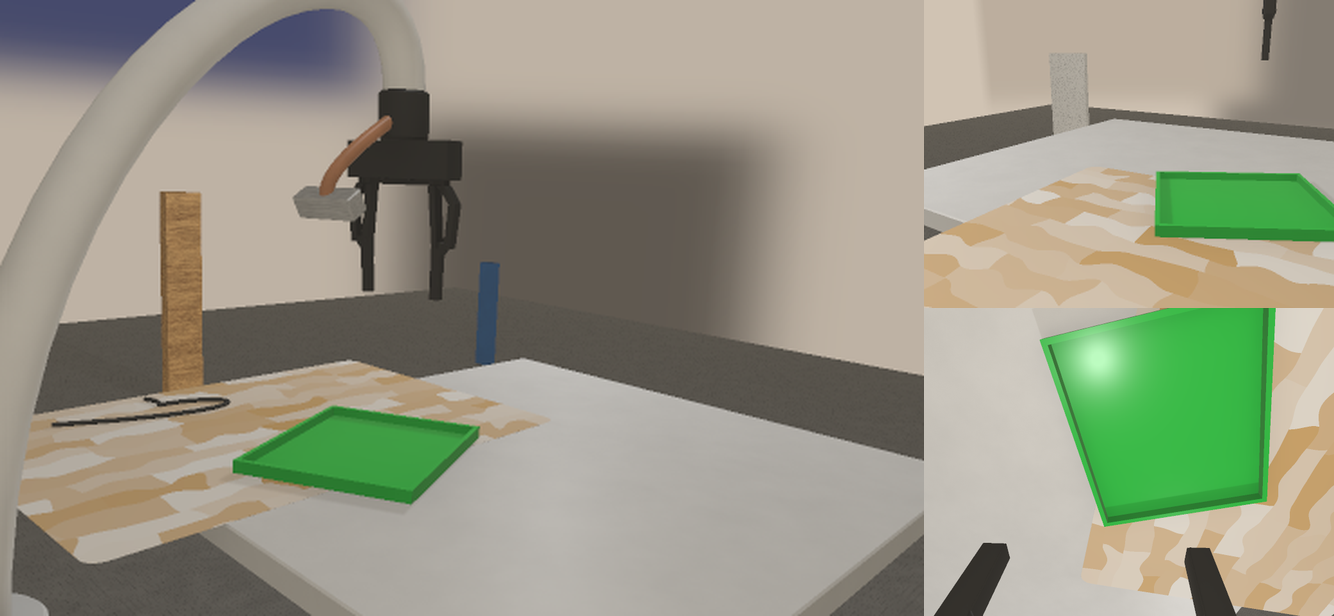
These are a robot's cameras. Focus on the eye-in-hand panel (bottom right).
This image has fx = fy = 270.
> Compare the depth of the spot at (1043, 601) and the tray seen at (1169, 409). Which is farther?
The spot at (1043, 601), I'd say.
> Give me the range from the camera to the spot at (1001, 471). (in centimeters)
It's 33.3 cm away.
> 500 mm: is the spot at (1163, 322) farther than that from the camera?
nope
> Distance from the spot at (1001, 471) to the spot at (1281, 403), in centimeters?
I get 32.8 cm.
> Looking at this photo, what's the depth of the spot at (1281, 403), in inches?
Approximately 11.3 in.
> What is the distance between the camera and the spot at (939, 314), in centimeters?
Close to 24.9 cm.
